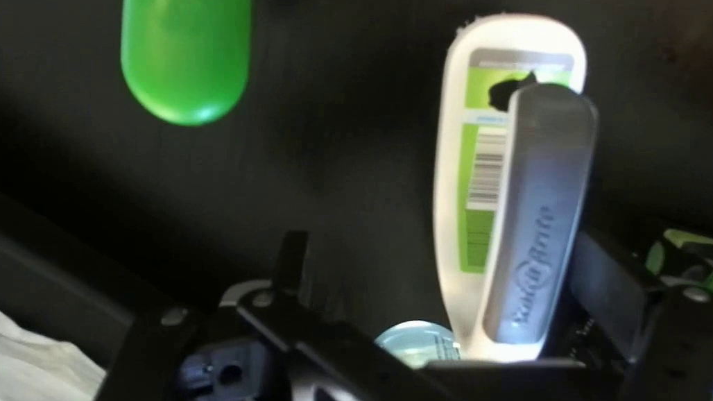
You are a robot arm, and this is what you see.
Can you tell how far the green spoon at (x=186, y=28) is from the camera (m)? A rough figure will do.
Answer:
0.09
Looking at this photo, is the brush at (x=544, y=215) farther from the camera than the point at (x=54, y=91)? Return a boolean.
Answer:
False
What distance is the point at (x=65, y=171) from the camera at (m)? A rough figure will do.
Answer:
0.19
Say which is more distant from the camera: the point at (x=213, y=349) or the point at (x=354, y=19).
Answer:
point at (x=354, y=19)
Which is closest to the camera between the point at (x=149, y=378) and the point at (x=34, y=267)?
Answer:
point at (x=149, y=378)
How far off is the point at (x=669, y=306) from whoever took this picture (m)? A rough figure will do.
Answer:
0.11
